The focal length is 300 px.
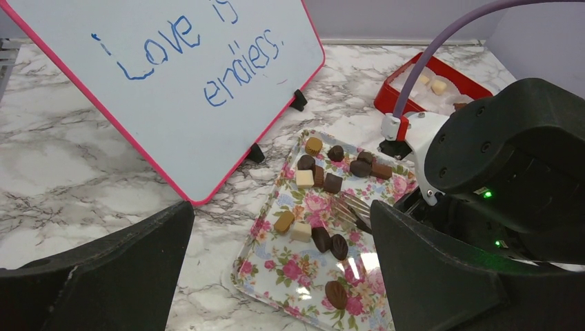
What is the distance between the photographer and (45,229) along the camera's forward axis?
37.4 cm

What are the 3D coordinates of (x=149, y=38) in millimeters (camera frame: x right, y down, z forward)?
(-173, -155, 351)

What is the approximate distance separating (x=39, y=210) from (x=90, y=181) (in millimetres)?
67

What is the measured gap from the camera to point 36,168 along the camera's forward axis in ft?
1.362

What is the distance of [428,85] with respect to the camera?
0.661 metres

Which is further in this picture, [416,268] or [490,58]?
[490,58]

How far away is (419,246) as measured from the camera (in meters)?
0.092

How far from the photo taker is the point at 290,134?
0.534 metres

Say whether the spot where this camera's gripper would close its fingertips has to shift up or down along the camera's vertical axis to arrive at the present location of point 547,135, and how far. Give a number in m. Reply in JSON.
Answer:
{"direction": "up", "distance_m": 0.034}

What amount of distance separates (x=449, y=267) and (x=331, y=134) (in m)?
0.486

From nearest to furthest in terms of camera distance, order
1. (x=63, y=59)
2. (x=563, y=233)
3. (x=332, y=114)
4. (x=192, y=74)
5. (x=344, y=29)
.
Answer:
(x=563, y=233), (x=63, y=59), (x=192, y=74), (x=332, y=114), (x=344, y=29)

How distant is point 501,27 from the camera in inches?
32.88

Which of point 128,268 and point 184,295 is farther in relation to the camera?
point 184,295

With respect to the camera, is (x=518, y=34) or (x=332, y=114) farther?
(x=518, y=34)

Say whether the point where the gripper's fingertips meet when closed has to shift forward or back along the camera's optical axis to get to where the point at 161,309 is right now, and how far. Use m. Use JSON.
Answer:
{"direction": "back", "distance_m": 0.036}

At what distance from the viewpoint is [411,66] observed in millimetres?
671

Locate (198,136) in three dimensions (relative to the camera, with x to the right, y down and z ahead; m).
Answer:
(-0.130, -0.044, 0.401)

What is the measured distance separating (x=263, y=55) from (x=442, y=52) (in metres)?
0.552

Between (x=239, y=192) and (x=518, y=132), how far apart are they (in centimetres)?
37.3

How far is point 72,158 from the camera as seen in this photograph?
433mm

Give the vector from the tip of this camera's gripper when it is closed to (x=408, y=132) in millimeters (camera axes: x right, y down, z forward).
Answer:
(102, -49, 99)

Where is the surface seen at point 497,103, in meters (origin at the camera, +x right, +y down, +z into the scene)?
(0.104, -0.034, 0.153)

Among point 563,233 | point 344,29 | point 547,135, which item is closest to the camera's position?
point 547,135

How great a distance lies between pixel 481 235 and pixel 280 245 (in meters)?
0.259

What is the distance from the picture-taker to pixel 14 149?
0.425 metres

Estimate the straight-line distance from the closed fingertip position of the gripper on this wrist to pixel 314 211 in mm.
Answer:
309

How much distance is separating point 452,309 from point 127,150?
1.604ft
